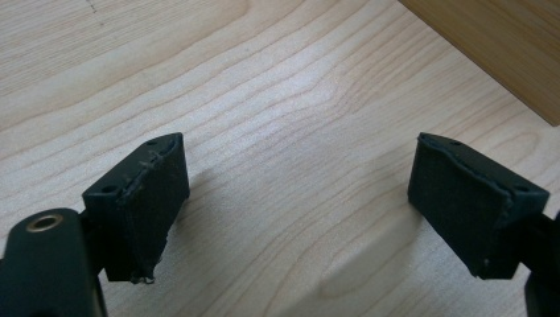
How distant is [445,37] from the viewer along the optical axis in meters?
0.13

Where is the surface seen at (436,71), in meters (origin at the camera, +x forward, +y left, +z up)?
(0.125, -0.068, 0.038)

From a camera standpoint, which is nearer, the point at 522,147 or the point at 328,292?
the point at 328,292

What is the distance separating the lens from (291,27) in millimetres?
134

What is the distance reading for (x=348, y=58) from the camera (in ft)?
0.42

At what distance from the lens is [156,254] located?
2.93 inches

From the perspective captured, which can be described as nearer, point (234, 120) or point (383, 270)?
point (383, 270)

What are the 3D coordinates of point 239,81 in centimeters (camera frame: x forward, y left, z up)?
(12.1, 1.7, 3.3)

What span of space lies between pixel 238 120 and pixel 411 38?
0.294 ft

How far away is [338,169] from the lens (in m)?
0.10

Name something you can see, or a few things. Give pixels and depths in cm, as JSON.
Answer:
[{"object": "box", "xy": [502, 45], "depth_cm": 11.3}]

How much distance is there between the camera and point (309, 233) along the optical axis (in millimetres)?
96

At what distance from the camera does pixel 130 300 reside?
8.7 centimetres

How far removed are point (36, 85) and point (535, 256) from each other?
174 millimetres

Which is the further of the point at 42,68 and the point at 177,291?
the point at 42,68

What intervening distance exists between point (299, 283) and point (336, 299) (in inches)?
0.48

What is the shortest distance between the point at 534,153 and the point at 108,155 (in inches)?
6.35

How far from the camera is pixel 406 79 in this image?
0.12 m
